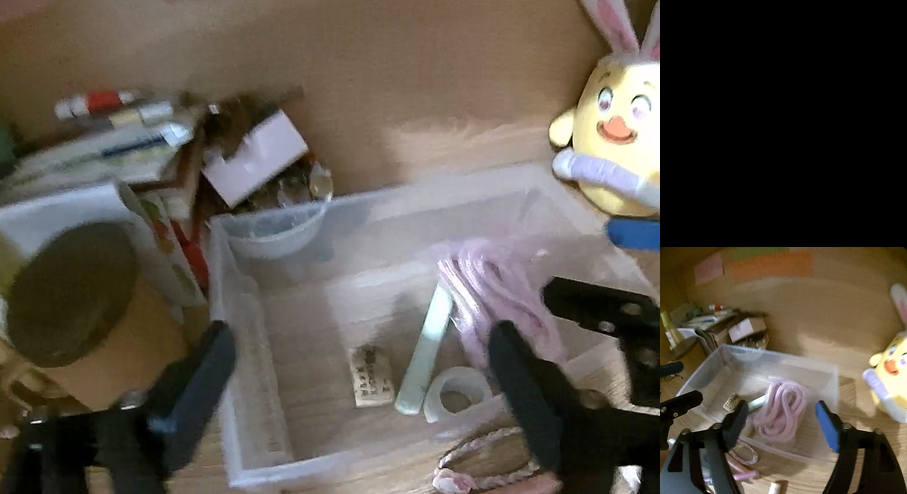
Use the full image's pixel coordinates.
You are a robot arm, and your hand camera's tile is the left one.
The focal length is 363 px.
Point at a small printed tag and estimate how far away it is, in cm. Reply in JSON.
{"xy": [372, 376], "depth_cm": 21.0}
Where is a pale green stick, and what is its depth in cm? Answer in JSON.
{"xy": [431, 349], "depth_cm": 21.9}
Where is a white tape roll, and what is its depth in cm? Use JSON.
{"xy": [455, 393], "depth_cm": 19.7}
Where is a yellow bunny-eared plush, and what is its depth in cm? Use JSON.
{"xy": [638, 137], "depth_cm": 27.0}
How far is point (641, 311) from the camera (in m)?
0.102
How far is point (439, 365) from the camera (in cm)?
22.8
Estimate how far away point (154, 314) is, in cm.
16.3
